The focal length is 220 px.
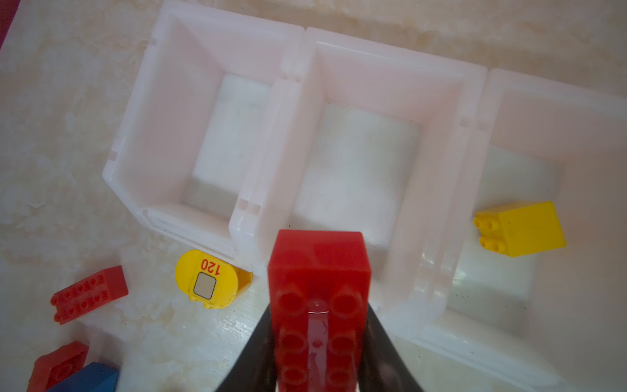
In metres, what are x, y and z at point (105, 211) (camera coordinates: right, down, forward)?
(-0.245, 0.027, 0.255)

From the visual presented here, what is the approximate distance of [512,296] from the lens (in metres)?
0.188

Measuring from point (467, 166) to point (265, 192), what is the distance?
0.411 ft

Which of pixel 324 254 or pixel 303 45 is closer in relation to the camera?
pixel 324 254

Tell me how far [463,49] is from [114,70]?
1.312 feet

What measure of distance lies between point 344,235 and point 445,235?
0.082 meters

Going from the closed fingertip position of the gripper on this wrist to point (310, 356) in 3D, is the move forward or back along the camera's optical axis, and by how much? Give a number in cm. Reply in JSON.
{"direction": "back", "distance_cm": 2.0}

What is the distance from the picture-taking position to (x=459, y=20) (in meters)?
0.218

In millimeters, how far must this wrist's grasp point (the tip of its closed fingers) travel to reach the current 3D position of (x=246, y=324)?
164

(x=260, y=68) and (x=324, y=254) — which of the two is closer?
(x=324, y=254)

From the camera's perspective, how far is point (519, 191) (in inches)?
7.64

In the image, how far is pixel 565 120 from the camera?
140 millimetres

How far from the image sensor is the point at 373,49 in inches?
5.73

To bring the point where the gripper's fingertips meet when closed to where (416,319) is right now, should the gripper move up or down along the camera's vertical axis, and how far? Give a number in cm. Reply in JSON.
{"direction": "down", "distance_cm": 3.0}

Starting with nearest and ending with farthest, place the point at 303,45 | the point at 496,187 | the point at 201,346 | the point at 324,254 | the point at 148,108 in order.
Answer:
the point at 324,254 → the point at 303,45 → the point at 148,108 → the point at 496,187 → the point at 201,346

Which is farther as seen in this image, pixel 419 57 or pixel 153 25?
pixel 153 25

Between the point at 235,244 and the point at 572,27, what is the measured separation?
350mm

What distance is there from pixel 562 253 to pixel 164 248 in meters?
0.366

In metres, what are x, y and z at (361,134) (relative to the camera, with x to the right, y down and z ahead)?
(0.046, -0.049, 0.218)

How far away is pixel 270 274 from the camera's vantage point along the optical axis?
0.065m

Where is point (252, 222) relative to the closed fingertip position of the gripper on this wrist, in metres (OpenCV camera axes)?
(-0.041, -0.028, 0.051)

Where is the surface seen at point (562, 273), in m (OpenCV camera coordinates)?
(0.188, 0.062, 0.167)

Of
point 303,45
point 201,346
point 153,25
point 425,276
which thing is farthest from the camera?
point 153,25

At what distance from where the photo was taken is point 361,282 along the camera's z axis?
6.6cm

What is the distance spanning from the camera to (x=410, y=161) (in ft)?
0.686

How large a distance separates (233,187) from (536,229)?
0.861 ft

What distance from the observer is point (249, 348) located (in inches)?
2.63
